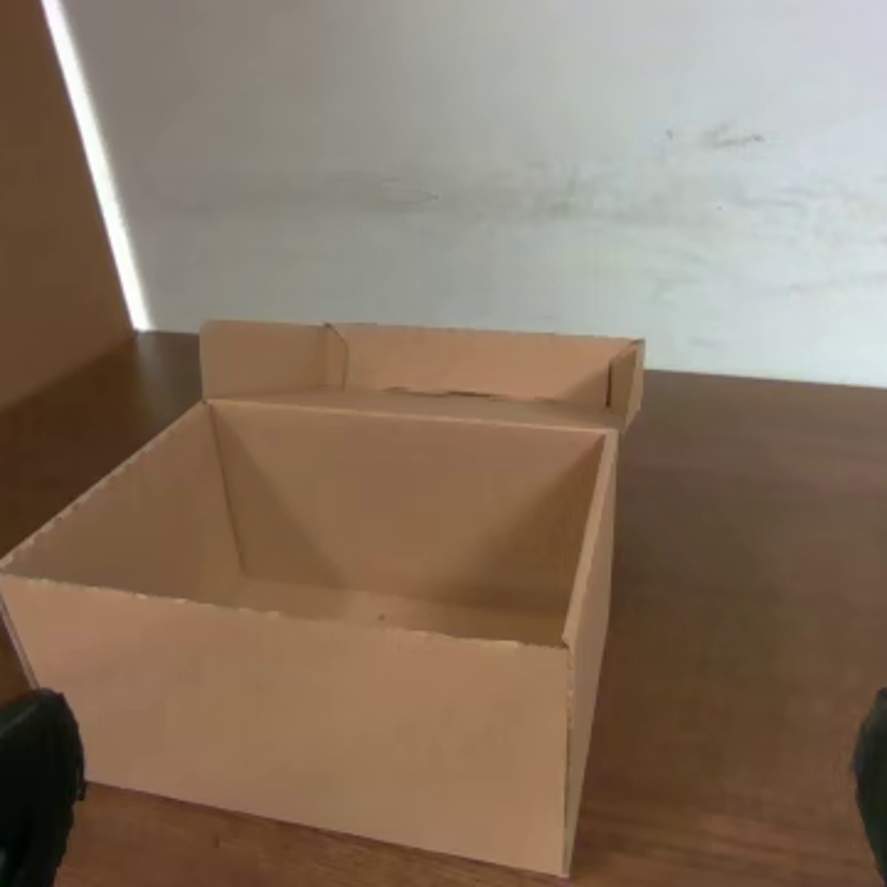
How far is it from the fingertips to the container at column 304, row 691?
About 16.8 centimetres.
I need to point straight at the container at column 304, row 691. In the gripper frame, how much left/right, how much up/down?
Left 5.4 centimetres; down 10.6 centimetres.
